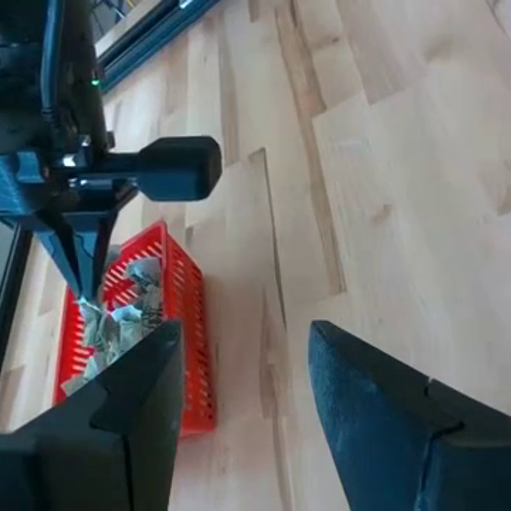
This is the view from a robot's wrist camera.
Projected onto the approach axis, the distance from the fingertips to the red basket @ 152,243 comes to 23.2 centimeters.
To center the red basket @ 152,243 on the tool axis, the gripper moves 5.1 centimeters left and 5.1 centimeters down.
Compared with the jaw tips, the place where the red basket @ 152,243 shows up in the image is higher.
